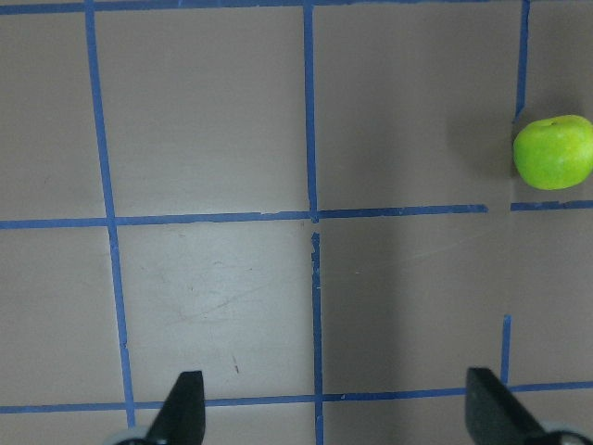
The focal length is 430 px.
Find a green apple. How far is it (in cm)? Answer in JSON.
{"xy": [552, 148], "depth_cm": 44.0}
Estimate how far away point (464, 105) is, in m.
0.496
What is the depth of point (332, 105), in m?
0.492
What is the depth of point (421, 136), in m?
0.501
